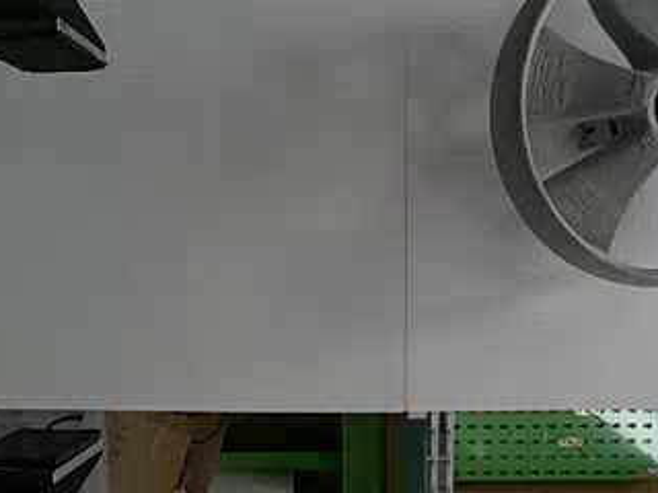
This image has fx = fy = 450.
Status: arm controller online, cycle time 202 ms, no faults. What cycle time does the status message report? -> 202 ms
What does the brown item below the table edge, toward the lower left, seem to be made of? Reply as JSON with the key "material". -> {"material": "cardboard"}
If I'm looking through this camera, how far away is the wheel at (558, 93)? A rough figure will do. -> Approximately 36 cm.
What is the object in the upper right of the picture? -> A gray spoked wheel
Where along the depth axis is pixel (630, 307), counting from the camera? A rough figure will do. -> Approximately 47 cm.
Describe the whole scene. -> A camera looks down on a mostly bare, pale gray work surface with a thin seam running across it and a gray spoked wheel partly in view. Dark gripper parts show at the left edge. Beyond the surface, along the bottom, there are brown cardboard and green perforated panels.
